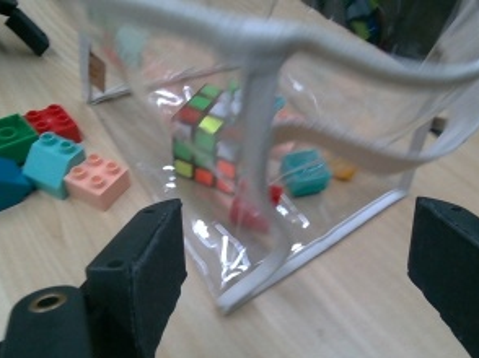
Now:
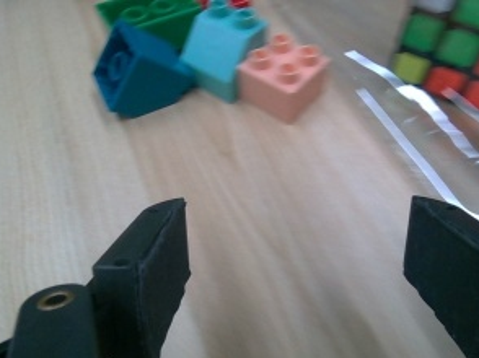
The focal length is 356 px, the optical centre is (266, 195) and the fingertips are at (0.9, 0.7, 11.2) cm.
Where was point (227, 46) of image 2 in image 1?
[55, 164]
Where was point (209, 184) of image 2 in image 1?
[44, 259]
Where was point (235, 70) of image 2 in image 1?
[62, 180]
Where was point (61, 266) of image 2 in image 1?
out of view
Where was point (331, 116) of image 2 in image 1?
[133, 203]
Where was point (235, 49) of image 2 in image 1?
[61, 166]
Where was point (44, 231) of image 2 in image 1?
out of view
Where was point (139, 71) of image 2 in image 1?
out of view
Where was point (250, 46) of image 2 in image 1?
[71, 164]
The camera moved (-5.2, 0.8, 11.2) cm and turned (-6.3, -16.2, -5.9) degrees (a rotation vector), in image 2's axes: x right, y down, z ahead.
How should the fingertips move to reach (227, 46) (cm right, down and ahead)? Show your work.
Match in image 1: (55, 164)
Lens distortion: small
Without the rotation = (55, 164) rotated by (6.3, 16.2, 5.9) degrees = (177, 115)
Disparity in y = 115 − 46 = 69 px
Pixels from centre = 115 − 195 = -80 px
Depth = (focal length × move down − pixels from centre × move ahead) ÷ disparity = (356 × 0.8 − (-80) × 11.2) ÷ 69 = (284.8 − (-896)) ÷ 69 = 1180.8 ÷ 69 = 17.1 cm
Right of the camera = (x − centre x) × depth ÷ focal length = (227 − 266) × 17.1 ÷ 356 = -1.9 cm
Down from the camera = (y − centre y) × depth ÷ focal length = (46 − 195) × 17.1 ÷ 356 = -7.2 cm
Offset = (right, down, depth) − fingertips = (-1.9, -7.2, 17.1) − (0.9, 0.7, 11.2) = (-2.8, -7.9, 5.9) cm
Is that point where the fingertips would close? no
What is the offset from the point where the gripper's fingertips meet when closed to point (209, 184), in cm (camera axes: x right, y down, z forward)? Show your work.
Match in image 1: (44, 259)
Lens distortion: small
Without the rotation = (44, 259) rotated by (6.3, 16.2, 5.9) degrees = (164, 199)
Disparity in x = 164 − 209 = -45 px
Pixels from centre = 164 − 266 = -102 px
Depth = (focal length × move right − pixels from centre × move ahead) ÷ disparity = (356 × (-5.2) − (-102) × 11.2) ÷ (-45) = (-1851.2 − (-1142.4)) ÷ (-45) = -708.8 ÷ (-45) = 15.8 cm
Right of the camera = (x − centre x) × depth ÷ focal length = (209 − 266) × 15.8 ÷ 356 = -2.5 cm
Down from the camera = (y − centre y) × depth ÷ focal length = (184 − 195) × 15.8 ÷ 356 = -0.5 cm
Offset = (right, down, depth) − fingertips = (-2.5, -0.5, 15.8) − (0.9, 0.7, 11.2) = (-3.4, -1.2, 4.6) cm
Is that point where the fingertips would close? no
